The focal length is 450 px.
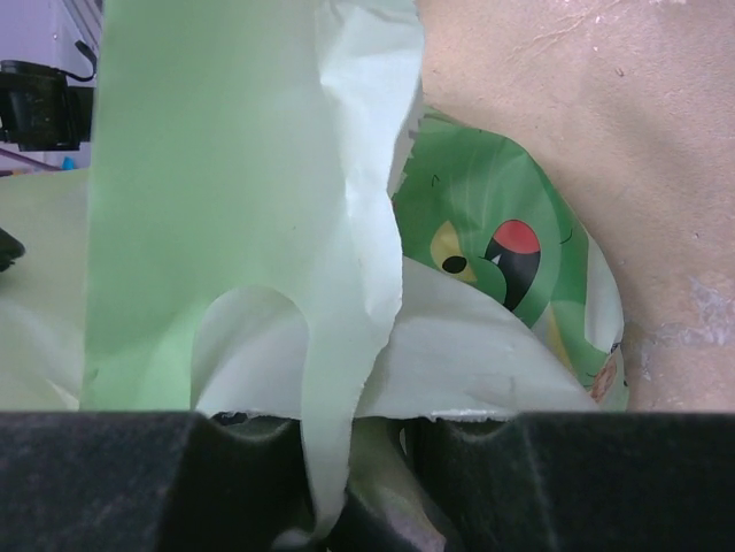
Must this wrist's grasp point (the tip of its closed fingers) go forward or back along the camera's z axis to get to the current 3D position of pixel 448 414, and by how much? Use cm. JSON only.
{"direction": "back", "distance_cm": 7.5}

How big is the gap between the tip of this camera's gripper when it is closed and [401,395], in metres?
0.069

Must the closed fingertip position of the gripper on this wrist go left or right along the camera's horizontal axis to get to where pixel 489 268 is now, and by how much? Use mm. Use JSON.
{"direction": "right", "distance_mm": 43}

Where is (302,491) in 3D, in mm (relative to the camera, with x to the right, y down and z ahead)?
(-11, 33, 70)

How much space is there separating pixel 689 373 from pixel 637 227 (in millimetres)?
72

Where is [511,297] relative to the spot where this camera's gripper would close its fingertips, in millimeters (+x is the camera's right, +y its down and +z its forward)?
(51, -10, 15)

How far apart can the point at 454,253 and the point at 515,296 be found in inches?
1.06

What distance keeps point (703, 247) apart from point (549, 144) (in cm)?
8.4

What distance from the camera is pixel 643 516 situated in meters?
0.030

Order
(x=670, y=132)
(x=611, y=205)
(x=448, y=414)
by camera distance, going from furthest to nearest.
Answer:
(x=611, y=205) > (x=670, y=132) > (x=448, y=414)

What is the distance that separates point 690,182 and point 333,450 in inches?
7.77

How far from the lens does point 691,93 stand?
184mm

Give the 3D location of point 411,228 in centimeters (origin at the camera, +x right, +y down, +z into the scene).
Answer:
(1.3, -2.0, 16.6)

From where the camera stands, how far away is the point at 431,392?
0.082 m

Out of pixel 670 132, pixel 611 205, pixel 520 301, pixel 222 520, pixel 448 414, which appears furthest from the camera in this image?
pixel 611 205

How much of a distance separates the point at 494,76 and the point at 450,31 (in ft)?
0.128

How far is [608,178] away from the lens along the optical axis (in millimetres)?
213

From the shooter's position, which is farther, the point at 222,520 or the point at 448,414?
the point at 448,414

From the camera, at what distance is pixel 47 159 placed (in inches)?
30.72

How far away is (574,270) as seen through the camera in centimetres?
16.7

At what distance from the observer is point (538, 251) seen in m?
0.164

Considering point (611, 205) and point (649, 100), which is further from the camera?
point (611, 205)

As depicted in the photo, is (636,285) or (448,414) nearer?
(448,414)

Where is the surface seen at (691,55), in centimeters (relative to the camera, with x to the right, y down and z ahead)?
(12.9, -9.2, 18.1)

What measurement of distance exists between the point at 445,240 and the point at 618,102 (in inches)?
4.45

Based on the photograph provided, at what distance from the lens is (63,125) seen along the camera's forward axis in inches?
19.29

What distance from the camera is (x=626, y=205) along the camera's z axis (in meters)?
0.210
